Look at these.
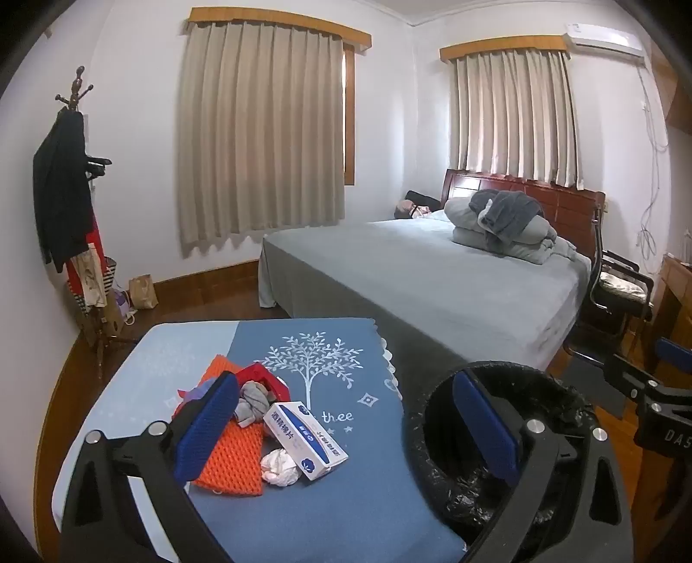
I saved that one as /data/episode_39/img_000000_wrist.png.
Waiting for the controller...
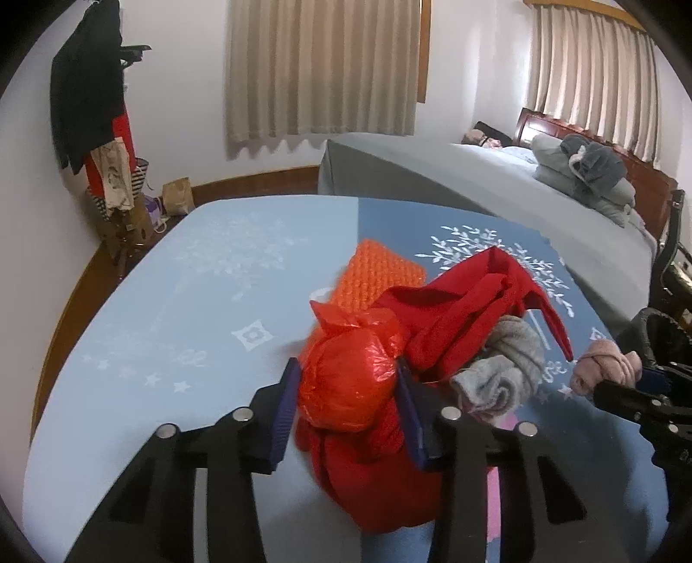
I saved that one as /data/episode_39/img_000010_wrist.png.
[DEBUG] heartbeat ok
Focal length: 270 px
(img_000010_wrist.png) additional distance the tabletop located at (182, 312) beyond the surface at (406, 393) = 11 cm
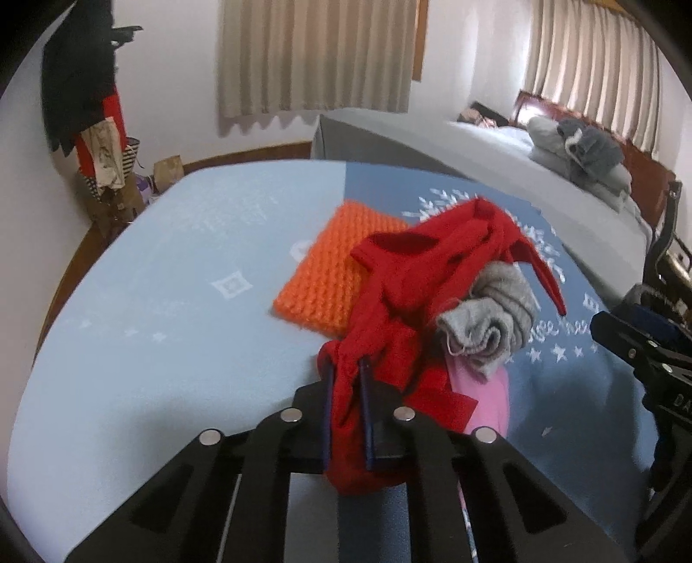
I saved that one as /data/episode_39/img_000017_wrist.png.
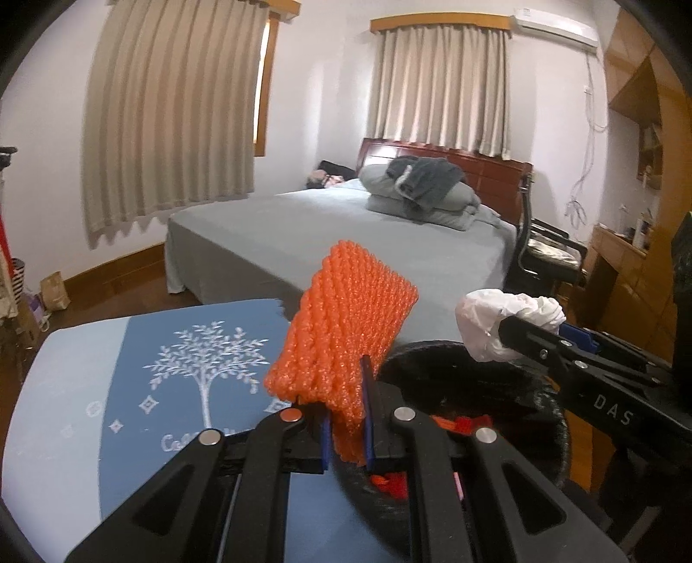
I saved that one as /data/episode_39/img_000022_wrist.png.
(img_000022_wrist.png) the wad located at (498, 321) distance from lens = 14 cm
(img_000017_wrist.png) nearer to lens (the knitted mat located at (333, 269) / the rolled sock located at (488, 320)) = The rolled sock
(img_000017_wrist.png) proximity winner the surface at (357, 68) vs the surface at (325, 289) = The surface at (325, 289)
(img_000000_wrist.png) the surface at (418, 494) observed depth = 25 cm
